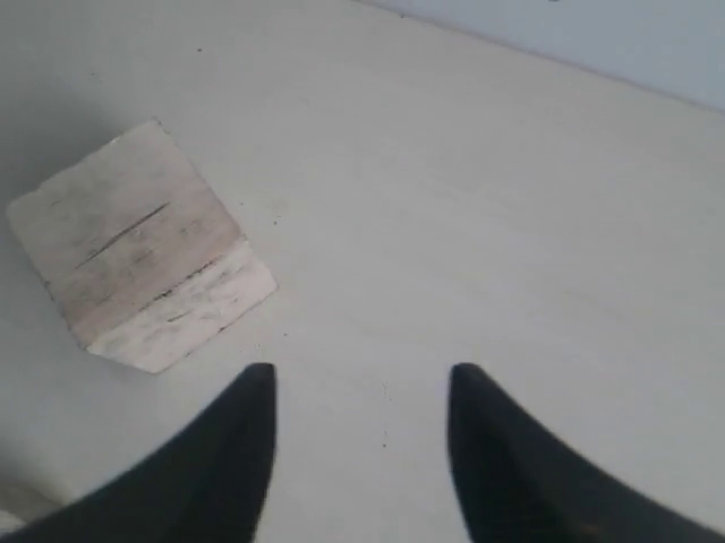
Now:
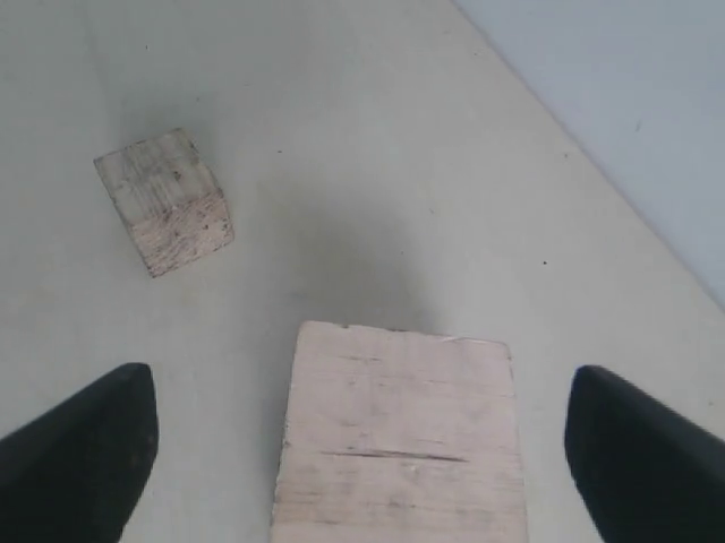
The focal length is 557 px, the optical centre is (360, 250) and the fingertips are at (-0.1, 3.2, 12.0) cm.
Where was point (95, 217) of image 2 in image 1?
out of view
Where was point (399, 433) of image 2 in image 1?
[117, 220]
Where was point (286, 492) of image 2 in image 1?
[66, 307]
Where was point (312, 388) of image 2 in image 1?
[40, 240]
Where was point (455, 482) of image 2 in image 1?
[169, 218]
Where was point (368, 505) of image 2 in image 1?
[122, 272]
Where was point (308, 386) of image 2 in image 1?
[37, 241]
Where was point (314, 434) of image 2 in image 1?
[60, 264]
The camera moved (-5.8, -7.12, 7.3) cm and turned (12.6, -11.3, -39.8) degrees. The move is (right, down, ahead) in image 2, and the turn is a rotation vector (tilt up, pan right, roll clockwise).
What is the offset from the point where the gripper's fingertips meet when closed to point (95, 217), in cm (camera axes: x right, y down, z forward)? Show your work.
Same point in image 1: out of view, so can't triangulate
Depth ≈ 32.6 cm
Right of the camera = (x − centre x) × depth / focal length = (95 − 360) × 32.6 / 557 = -15.5 cm
Down from the camera = (y − centre y) × depth / focal length = (217 − 250) × 32.6 / 557 = -1.9 cm
Offset = (right, down, depth) − fingertips = (-15.5, -1.9, 32.6) − (-0.1, 3.2, 12.0) = (-15.4, -5.1, 20.6) cm
Between the fingers? no
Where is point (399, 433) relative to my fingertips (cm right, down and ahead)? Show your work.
Same point in image 1: (117, 220)
Lens distortion: small
With the camera's turn undone = (117, 220) rotated by (-12.6, 11.3, 39.8) degrees = (263, 229)
Disparity in y = 229 − 433 = -204 px
Pixels from centre = 229 − 250 = -21 px
Depth = (focal length × move down − pixels from centre × move ahead) / disparity = (557 × (-7.12) − (-21) × 7.3) / (-204) = (-3965.84 − (-153.3)) / (-204) = -3812.54 / (-204) = 18.7 cm
Right of the camera = (x − centre x) × depth / focal length = (399 − 360) × 18.7 / 557 = 1.3 cm
Down from the camera = (y − centre y) × depth / focal length = (433 − 250) × 18.7 / 557 = 6.1 cm
Offset = (right, down, depth) − fingertips = (1.3, 6.1, 18.7) − (-0.1, 3.2, 12.0) = (1.4, 2.9, 6.7) cm
Between the fingers? no
